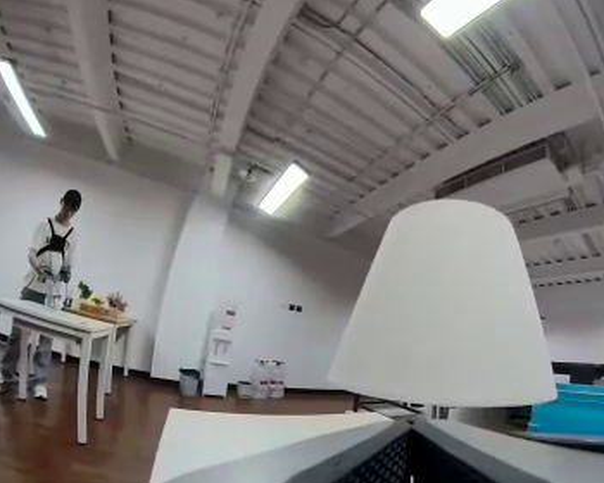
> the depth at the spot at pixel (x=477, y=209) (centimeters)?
19.3
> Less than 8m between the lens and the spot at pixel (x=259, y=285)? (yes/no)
Yes.
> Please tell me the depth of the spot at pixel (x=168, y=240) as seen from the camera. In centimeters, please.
374.7
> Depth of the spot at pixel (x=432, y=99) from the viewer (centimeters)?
196.0
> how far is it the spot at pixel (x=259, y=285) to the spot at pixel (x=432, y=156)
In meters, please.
2.889
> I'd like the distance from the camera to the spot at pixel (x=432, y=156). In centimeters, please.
247.8
